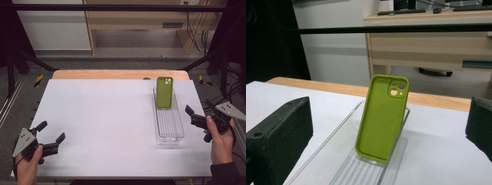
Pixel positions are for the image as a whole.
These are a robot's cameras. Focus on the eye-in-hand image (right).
The spot at (x=289, y=70) vs the case at (x=383, y=117): how much deeper into the scene is the first? Use a full sentence.
Taking the case at (x=383, y=117) as the reference, the spot at (x=289, y=70) is farther away by 1.31 m.
What's the camera's distance to the spot at (x=321, y=19)? Use a full sentence.
The z-distance from the camera to the spot at (x=321, y=19) is 1.54 m.
Distance of the spot at (x=255, y=20) from the lens? Use a full sentence.
The distance from the camera to the spot at (x=255, y=20) is 1.37 m.
Quick one: depth of the spot at (x=438, y=31)? Use a full sentence.
The camera sees the spot at (x=438, y=31) at a depth of 0.95 m.
Quick one: depth of the spot at (x=302, y=67)? Use a full sentence.
From the lens, the spot at (x=302, y=67) is about 1.66 m away.
What's the distance to the spot at (x=271, y=49) from the camera position? Use a full sentence.
The estimated depth of the spot at (x=271, y=49) from the camera is 1.52 m.
